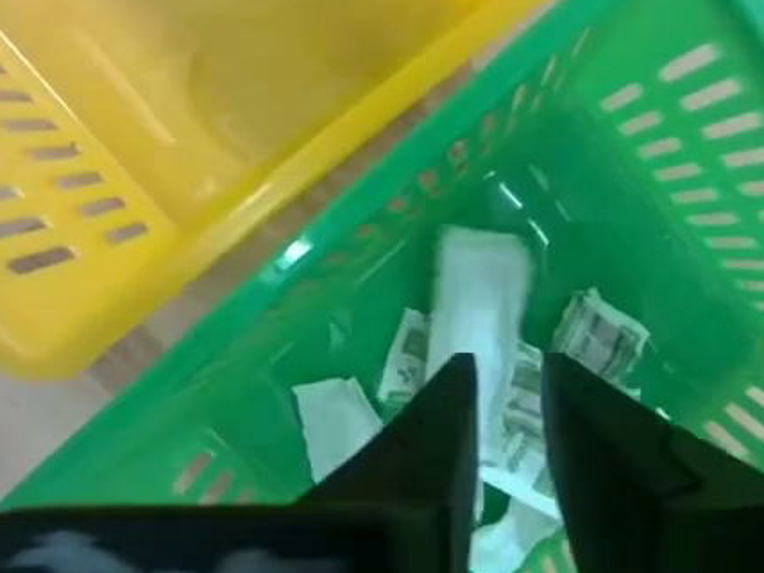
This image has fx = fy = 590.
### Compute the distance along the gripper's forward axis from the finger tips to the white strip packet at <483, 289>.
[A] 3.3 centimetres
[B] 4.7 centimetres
[A]

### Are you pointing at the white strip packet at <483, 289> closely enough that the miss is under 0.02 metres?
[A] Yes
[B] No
[A]

